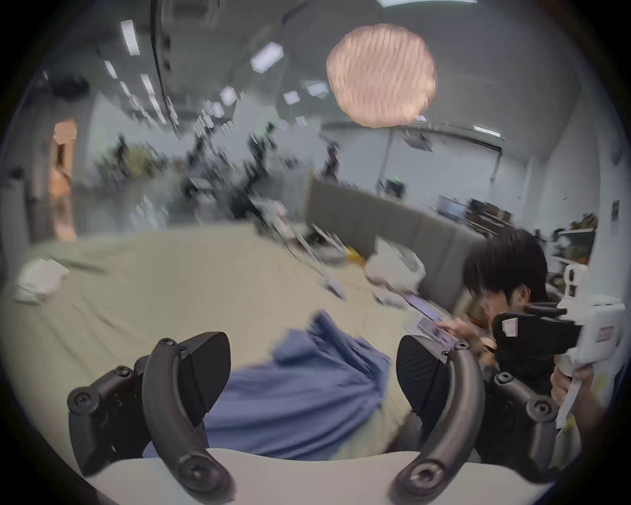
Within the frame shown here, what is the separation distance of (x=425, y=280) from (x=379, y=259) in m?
0.245

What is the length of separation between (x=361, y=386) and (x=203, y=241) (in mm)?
860

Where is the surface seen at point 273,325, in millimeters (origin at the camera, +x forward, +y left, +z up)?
(451, 109, -188)

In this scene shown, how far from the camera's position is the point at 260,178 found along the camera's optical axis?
2570 mm

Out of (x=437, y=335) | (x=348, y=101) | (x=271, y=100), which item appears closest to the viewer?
(x=437, y=335)

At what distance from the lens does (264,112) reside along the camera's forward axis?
4741 mm

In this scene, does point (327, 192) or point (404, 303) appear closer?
point (404, 303)

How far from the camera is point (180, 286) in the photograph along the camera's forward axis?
468 mm

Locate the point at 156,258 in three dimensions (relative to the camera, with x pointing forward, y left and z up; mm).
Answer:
(548, 616, -21)

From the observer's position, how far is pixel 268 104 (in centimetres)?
468.6

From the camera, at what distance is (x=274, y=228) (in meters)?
1.006

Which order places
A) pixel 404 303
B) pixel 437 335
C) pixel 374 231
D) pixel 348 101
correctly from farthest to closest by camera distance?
1. pixel 348 101
2. pixel 374 231
3. pixel 404 303
4. pixel 437 335

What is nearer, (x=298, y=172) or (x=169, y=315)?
(x=169, y=315)

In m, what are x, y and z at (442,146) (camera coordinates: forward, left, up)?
(4.859, -4.455, 3.762)

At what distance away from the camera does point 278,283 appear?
0.636 meters

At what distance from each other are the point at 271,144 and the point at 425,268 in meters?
2.474

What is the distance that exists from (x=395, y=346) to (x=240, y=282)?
1.726 feet

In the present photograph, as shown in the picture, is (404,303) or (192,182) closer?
(404,303)

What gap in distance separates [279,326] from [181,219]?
279.6cm

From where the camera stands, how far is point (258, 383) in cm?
28.5

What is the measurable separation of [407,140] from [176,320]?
25.606 ft

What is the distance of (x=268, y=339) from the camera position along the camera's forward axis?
16.04 inches

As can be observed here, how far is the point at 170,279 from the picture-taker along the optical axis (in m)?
0.479
